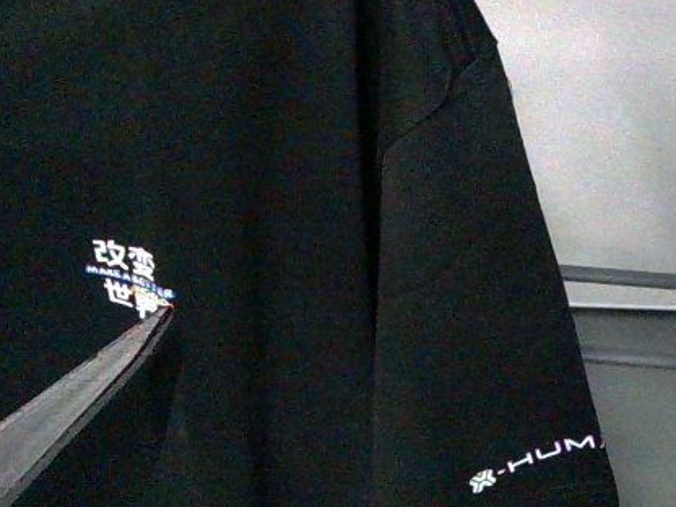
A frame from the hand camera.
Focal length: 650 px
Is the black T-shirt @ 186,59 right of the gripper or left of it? left
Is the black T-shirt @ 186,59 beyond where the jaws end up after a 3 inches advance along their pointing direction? Yes
